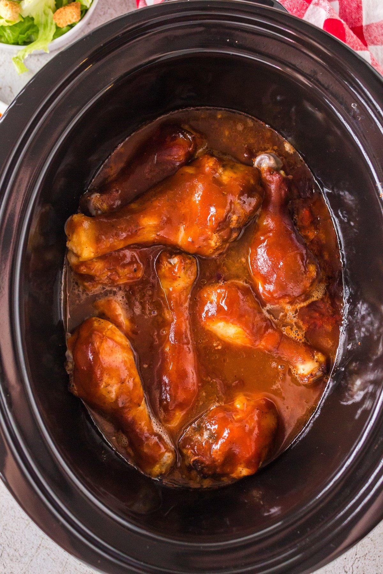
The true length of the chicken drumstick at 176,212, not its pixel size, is 5.1 in.
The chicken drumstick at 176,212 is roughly 2.0 in across.
